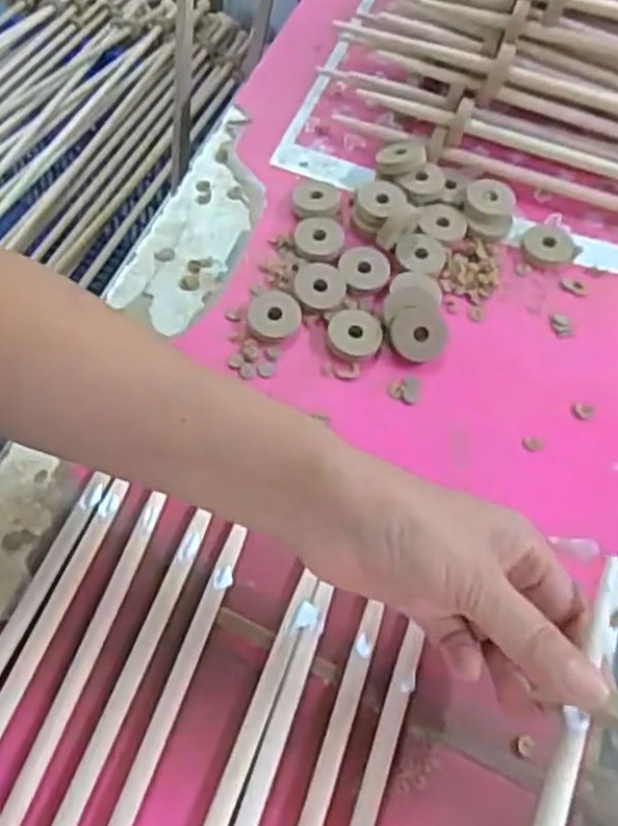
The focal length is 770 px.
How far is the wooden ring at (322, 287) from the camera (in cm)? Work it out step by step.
Opposite edges: (292, 288), (346, 288)
Physical size ≈ 3.7 cm
Size in pixels = 346 - 292 = 54 px
Depth = focal length · physical size / size in pixels = 770 · 3.7 / 54 = 52.8 cm
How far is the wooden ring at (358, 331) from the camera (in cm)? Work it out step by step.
Opposite edges: (325, 334), (383, 334)
Physical size ≈ 3.8 cm
Size in pixels = 383 - 325 = 58 px
Depth = focal length · physical size / size in pixels = 770 · 3.8 / 58 = 50.4 cm
